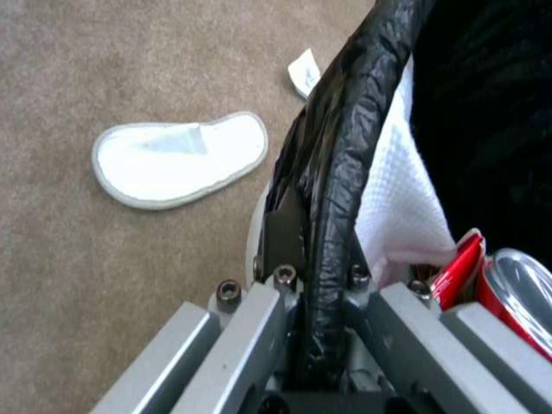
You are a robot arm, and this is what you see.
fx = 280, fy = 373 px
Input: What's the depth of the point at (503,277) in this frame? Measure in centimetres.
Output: 15.2
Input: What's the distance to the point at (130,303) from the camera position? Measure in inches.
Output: 13.1
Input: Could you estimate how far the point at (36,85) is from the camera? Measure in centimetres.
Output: 37.2
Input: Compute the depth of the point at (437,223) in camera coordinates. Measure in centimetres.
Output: 13.9
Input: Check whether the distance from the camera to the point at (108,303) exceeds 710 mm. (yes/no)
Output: No
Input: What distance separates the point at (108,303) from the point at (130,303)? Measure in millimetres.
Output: 22
